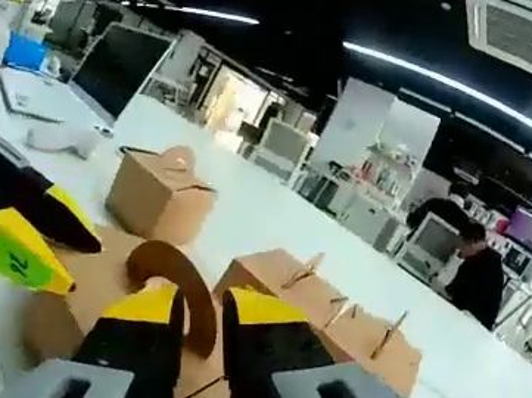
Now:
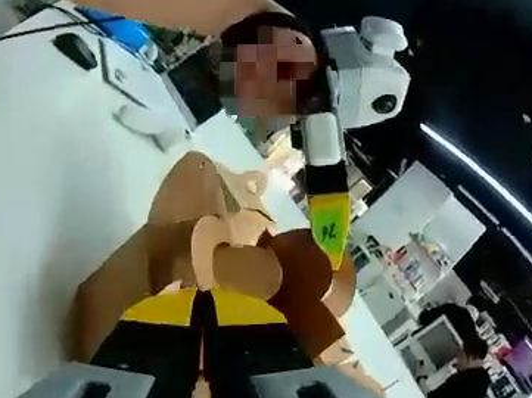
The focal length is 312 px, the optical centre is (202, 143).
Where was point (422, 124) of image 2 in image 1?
[344, 42]
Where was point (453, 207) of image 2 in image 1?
[401, 108]
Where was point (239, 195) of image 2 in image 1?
[164, 177]
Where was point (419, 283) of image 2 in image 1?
[395, 190]
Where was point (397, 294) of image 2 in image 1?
[377, 207]
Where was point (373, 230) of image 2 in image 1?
[332, 156]
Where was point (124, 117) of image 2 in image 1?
[35, 140]
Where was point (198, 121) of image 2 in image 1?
[114, 116]
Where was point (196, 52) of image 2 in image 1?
[93, 49]
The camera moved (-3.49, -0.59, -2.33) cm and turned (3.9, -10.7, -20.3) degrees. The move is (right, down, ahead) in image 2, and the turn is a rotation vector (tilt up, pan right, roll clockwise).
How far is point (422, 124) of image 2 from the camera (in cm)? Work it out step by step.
Match in image 1: (344, 42)
Lens distortion: too large to triangulate
Depth: about 360.1 cm
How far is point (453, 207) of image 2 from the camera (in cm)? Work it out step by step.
Match in image 1: (401, 108)
Lens distortion: too large to triangulate
Depth: about 296.5 cm
